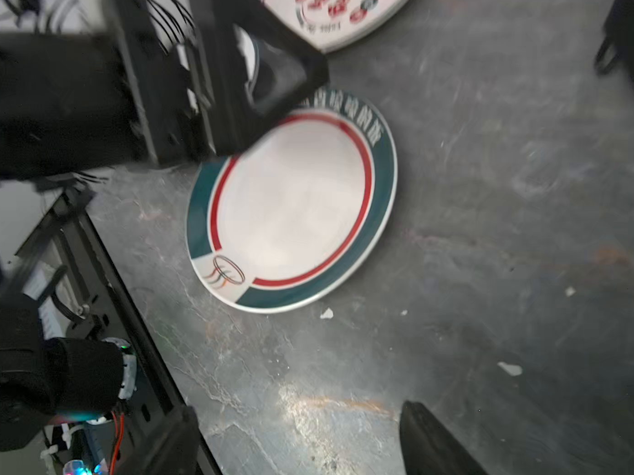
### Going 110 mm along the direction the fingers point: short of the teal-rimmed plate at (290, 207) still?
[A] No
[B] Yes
[B]

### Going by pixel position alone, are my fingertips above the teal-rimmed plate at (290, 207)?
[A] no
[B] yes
[A]

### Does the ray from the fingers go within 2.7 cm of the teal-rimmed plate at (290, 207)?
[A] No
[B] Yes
[B]

